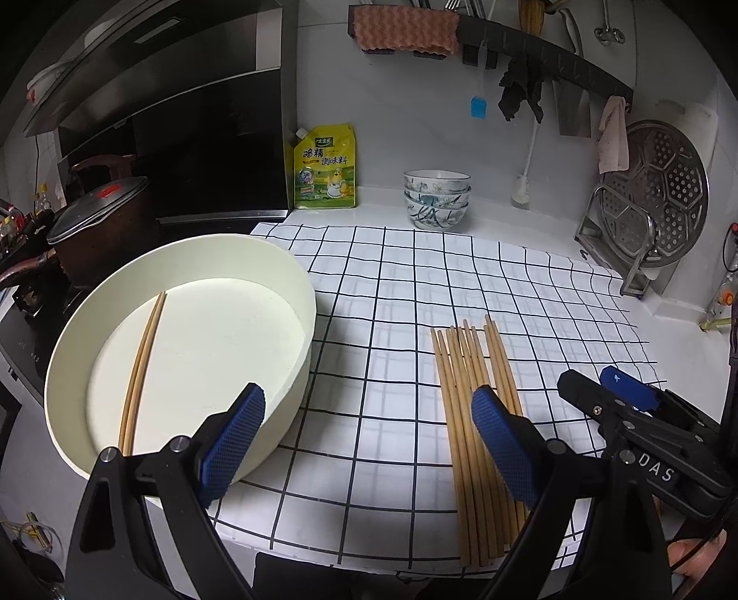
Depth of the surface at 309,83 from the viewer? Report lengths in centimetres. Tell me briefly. I'd say 41.5cm.
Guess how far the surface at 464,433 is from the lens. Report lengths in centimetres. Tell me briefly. Maybe 21.3cm.
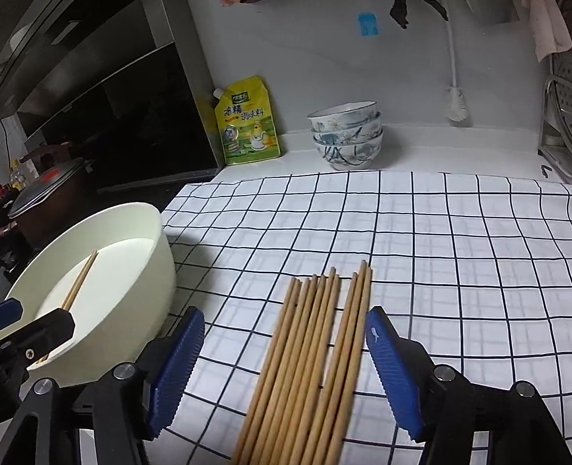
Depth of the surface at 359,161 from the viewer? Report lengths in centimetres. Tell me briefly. I'd say 44.7cm.
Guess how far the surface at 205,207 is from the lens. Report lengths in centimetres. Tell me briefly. Maybe 48.8cm.
